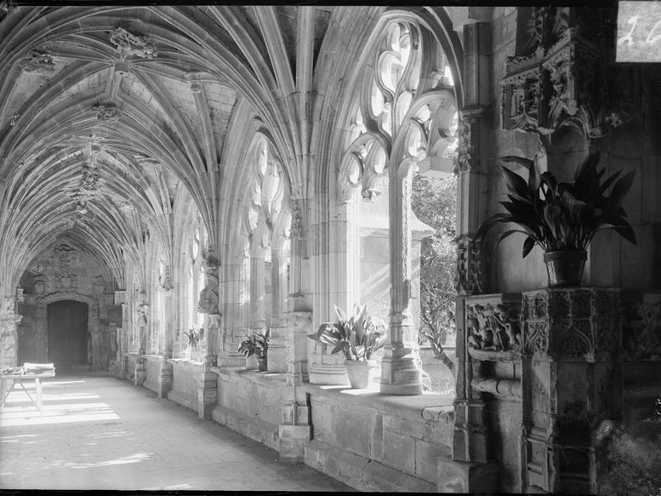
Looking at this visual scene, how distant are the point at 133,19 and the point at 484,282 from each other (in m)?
7.01

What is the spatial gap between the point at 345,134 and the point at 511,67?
3610 millimetres

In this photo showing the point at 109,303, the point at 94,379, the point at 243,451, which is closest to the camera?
the point at 243,451

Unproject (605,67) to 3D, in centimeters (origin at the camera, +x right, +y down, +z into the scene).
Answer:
(144, -95, 384)

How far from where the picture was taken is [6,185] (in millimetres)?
12125

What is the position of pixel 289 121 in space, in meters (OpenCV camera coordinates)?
(-0.45, -1.41, 8.11)

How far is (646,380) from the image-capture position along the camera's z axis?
3.88m

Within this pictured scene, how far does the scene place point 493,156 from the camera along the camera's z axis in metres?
4.74

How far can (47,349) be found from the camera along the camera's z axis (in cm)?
2836

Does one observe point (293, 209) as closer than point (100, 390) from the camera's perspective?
Yes

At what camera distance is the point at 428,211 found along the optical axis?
44.5 ft

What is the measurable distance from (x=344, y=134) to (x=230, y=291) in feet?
15.6

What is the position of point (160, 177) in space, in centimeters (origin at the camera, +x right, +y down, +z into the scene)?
(-367, -152, 1580)

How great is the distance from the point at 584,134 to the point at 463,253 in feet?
3.77

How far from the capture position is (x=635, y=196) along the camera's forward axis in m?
3.98

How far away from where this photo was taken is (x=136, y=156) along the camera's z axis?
15.5m

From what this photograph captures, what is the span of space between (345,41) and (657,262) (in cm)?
434

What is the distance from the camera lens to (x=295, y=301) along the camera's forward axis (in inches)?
318

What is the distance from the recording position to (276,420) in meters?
9.14

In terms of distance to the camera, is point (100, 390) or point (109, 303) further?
point (109, 303)

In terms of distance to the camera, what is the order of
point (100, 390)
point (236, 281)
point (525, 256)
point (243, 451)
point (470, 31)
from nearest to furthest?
point (525, 256)
point (470, 31)
point (243, 451)
point (236, 281)
point (100, 390)

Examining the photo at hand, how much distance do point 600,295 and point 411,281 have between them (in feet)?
9.70

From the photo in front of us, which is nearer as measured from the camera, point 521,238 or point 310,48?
point 521,238
